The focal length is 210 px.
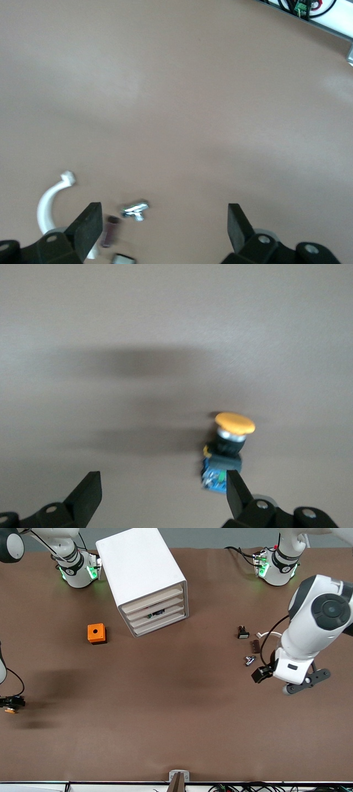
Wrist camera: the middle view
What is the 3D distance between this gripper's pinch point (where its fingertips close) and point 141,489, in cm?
10.4

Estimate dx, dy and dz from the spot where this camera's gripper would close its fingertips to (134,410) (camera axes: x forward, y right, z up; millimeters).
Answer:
(67, -36, 45)

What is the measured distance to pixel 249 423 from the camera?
0.21m

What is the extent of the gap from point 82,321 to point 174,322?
94 millimetres

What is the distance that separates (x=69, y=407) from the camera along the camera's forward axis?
23.3 cm

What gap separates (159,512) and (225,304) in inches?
9.62

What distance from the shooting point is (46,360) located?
22.4 cm

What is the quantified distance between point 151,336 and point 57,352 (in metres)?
0.10

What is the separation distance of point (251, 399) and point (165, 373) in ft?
0.31

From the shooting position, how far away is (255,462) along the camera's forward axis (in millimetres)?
238

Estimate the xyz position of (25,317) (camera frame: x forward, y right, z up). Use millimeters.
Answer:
(216, -156, 81)

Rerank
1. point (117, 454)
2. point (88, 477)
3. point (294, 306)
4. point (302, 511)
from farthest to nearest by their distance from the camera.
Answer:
1. point (117, 454)
2. point (294, 306)
3. point (88, 477)
4. point (302, 511)

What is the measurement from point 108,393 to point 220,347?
0.13m

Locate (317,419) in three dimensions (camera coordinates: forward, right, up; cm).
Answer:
(22.6, 14.9, -2.5)

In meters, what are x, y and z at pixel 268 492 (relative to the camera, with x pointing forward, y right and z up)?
(0.245, 0.105, -0.110)

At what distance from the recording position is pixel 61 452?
0.24 meters

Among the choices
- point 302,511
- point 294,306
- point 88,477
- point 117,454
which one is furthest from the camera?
point 117,454

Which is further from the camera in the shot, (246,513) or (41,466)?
(41,466)

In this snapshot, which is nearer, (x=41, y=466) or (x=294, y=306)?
(x=294, y=306)

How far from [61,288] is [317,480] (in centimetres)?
34.2

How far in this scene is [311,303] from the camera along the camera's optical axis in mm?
203

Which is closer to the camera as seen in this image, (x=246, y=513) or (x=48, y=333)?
(x=246, y=513)

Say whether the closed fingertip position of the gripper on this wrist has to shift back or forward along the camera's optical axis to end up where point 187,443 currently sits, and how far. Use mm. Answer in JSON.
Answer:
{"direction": "forward", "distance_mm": 73}

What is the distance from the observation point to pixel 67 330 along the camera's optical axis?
0.712 feet

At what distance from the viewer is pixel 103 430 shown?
237mm

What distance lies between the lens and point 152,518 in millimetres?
257

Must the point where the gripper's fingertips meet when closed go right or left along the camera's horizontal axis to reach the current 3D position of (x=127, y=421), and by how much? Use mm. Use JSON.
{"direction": "left", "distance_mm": 44}
